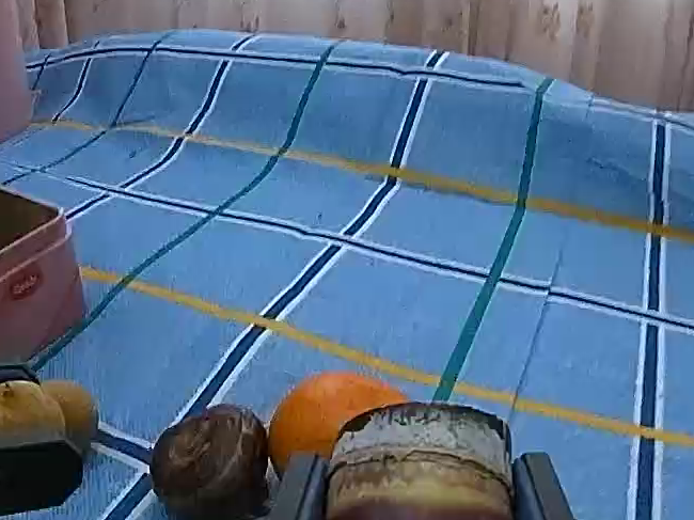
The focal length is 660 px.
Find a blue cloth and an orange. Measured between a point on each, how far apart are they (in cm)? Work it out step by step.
Blue cloth: at (320, 205), depth ≈ 35.7 cm
Orange: at (314, 412), depth ≈ 17.7 cm
Difference across the image ≈ 8.7 cm
Depth difference = 35.7 - 17.7 = 18.0 cm
Total distance = √(difference across the image² + depth difference²) = √(8.7² + 18.0²) = 20.0 cm
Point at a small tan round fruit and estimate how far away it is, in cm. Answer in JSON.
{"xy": [18, 407], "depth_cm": 12.6}
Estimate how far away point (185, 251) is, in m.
0.306
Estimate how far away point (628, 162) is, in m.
0.350
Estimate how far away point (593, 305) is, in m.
0.287
